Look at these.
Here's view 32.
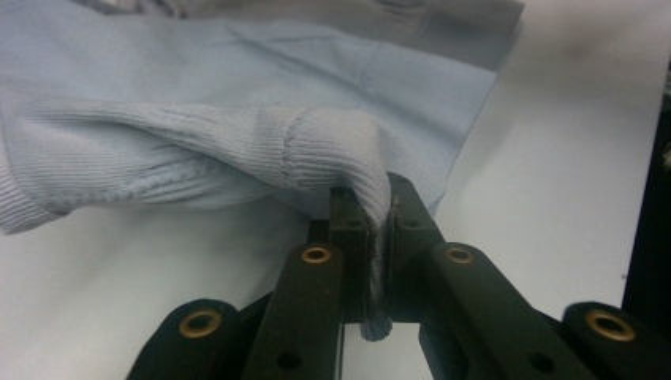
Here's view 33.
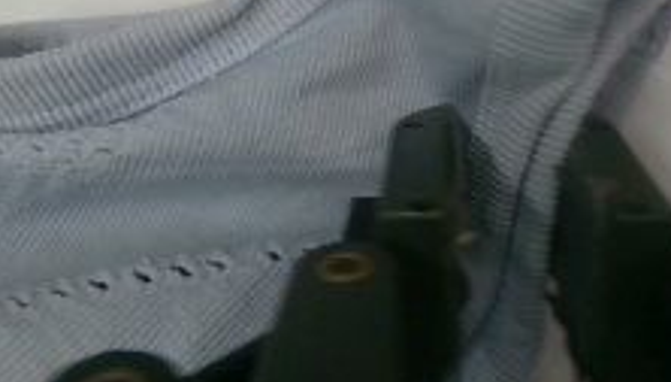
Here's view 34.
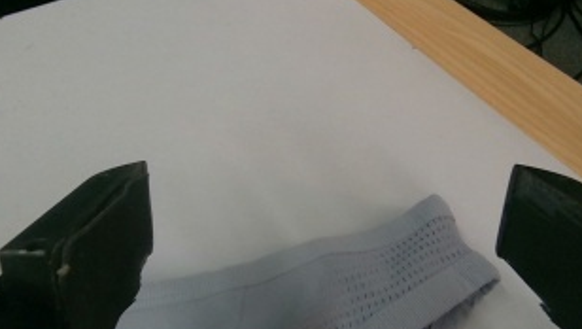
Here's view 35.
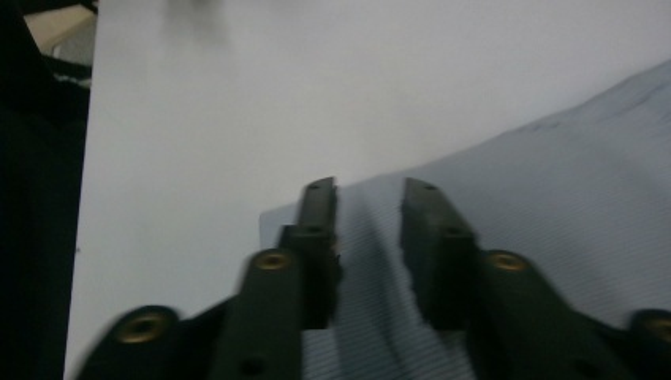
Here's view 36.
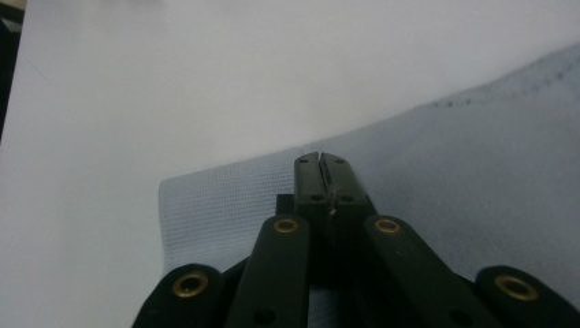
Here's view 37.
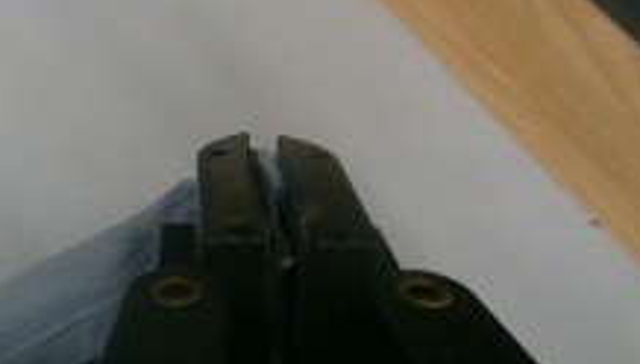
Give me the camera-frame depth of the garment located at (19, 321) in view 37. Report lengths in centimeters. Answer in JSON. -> {"result_cm": 15.8}
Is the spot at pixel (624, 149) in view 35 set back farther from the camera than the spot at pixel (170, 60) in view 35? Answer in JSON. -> {"result": false}
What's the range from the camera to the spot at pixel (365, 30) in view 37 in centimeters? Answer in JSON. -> {"result_cm": 23.3}
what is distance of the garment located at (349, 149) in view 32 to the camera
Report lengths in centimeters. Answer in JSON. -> {"result_cm": 9.6}
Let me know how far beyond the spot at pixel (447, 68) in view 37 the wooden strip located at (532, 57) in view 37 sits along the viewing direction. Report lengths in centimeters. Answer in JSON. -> {"result_cm": 4.0}
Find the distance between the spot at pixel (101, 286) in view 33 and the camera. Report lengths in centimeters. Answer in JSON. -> {"result_cm": 10.5}
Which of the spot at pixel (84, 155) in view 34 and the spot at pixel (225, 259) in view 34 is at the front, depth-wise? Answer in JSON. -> {"result": "spot at pixel (225, 259) in view 34"}
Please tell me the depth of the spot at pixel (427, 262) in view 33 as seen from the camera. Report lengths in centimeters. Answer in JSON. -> {"result_cm": 7.5}
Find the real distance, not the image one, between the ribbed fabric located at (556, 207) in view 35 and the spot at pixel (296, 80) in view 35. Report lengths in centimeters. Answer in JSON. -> {"result_cm": 14.7}
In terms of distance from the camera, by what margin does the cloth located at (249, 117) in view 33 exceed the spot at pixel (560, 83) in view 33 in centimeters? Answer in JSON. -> {"result_cm": 2.2}
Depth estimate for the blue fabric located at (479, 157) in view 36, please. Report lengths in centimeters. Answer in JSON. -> {"result_cm": 11.6}
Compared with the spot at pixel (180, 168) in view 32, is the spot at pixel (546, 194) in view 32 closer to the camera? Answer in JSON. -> {"result": false}
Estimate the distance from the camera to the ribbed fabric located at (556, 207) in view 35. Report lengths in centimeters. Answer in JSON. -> {"result_cm": 12.5}
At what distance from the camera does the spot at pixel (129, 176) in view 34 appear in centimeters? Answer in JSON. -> {"result_cm": 8.2}
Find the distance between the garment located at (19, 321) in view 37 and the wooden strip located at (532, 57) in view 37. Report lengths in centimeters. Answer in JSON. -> {"result_cm": 22.1}
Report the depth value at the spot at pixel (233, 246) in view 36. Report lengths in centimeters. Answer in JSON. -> {"result_cm": 10.4}
